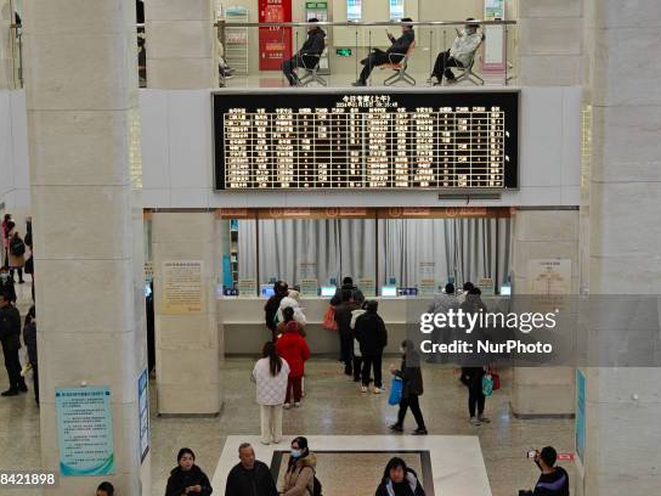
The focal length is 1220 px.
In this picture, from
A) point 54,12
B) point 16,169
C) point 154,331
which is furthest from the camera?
point 154,331

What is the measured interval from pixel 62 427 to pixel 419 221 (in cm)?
933

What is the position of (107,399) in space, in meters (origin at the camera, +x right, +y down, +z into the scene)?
(-1.71, 1.16, 9.32)

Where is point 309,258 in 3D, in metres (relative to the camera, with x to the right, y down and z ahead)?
(-0.31, 0.15, 17.88)

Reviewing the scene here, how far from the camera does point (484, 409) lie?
1421 centimetres

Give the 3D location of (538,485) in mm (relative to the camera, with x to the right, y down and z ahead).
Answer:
(1627, 1854, 9481)

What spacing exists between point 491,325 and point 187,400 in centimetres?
428

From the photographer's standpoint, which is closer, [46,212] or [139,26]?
[46,212]

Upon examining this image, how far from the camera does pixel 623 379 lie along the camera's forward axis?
9.34 meters

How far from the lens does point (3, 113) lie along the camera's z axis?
11905 mm

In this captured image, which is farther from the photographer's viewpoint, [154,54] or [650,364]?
[154,54]

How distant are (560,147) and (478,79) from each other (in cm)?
121

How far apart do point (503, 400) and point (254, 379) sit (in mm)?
3498

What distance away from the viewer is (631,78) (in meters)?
8.93

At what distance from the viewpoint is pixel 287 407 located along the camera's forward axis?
47.1 feet

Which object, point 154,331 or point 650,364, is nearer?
point 650,364

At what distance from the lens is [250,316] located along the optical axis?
1707 cm

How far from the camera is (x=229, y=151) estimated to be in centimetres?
1300

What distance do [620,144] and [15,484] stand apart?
6624mm

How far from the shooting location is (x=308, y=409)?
14323 millimetres

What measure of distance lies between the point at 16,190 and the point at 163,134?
1.73 meters

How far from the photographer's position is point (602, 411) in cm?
941

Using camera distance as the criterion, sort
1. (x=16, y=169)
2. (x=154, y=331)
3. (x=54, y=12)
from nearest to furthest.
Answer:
(x=54, y=12)
(x=16, y=169)
(x=154, y=331)
